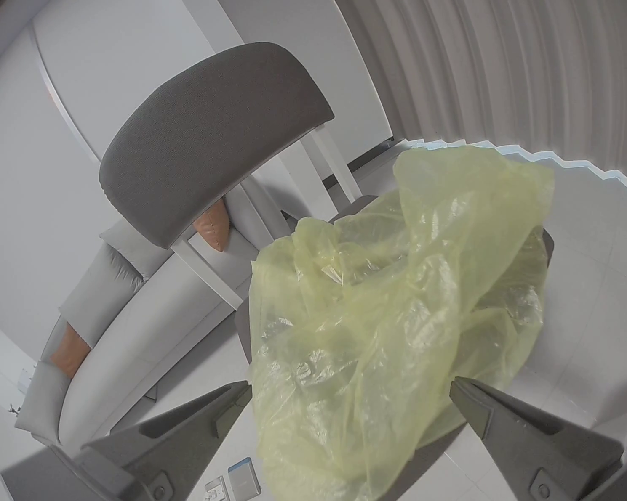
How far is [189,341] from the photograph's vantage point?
0.931 m

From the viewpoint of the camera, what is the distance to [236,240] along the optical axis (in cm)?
88.0

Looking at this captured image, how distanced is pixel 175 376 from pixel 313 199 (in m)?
1.278

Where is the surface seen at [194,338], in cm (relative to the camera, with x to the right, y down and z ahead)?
(-57.8, 40.1, 93.9)

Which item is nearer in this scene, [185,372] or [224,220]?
[224,220]

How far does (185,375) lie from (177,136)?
1.259 m

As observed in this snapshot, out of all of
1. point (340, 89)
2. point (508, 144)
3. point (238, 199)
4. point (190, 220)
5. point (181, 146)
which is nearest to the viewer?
point (181, 146)

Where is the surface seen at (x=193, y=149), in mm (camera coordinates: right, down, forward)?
(-184, -154, 304)

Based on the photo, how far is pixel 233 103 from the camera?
1.020 ft

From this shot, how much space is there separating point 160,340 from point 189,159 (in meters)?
0.923

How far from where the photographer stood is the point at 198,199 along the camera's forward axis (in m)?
0.327

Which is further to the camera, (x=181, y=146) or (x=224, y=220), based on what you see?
(x=224, y=220)

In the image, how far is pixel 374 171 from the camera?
1.674m

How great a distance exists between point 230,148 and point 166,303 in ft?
2.698

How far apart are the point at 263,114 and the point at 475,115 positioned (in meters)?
1.519

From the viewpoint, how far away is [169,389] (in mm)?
1021

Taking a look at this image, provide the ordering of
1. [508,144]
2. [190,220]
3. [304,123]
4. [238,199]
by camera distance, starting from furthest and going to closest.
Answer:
1. [508,144]
2. [238,199]
3. [304,123]
4. [190,220]

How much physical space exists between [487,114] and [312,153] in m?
1.257

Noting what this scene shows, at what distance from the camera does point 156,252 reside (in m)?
1.162

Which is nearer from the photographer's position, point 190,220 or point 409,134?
point 190,220

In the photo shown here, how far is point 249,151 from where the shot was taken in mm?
343

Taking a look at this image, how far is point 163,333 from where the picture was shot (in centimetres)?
85.2

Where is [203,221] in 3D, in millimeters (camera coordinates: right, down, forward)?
(-410, -113, 784)
